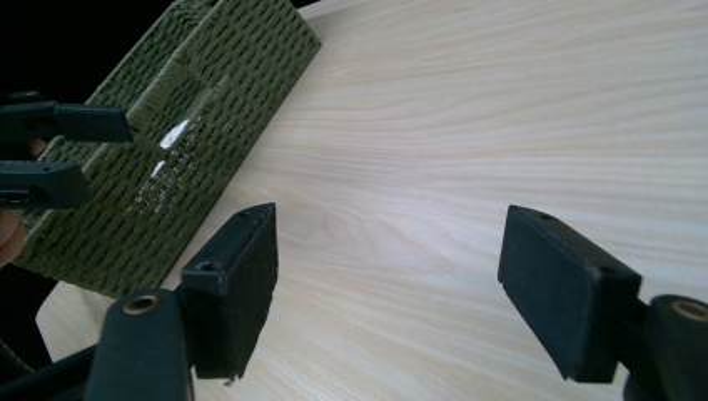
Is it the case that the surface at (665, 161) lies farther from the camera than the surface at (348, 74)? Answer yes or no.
no

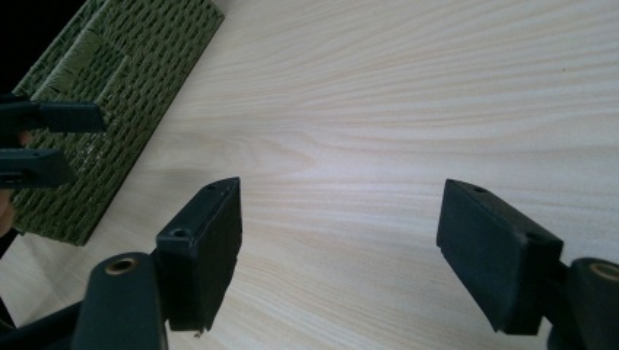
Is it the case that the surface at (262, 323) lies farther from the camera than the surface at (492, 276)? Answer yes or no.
yes

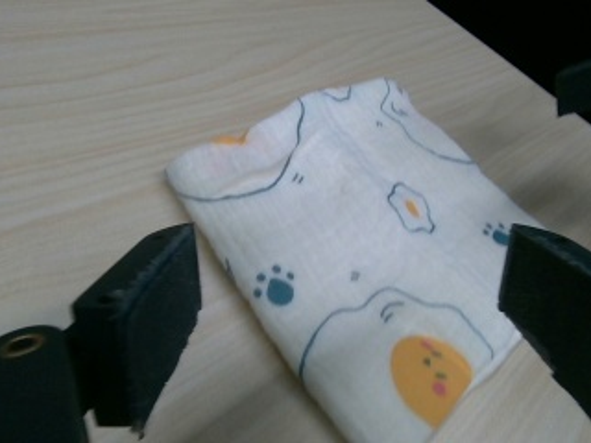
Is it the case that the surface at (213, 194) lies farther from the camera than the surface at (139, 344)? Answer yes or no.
yes

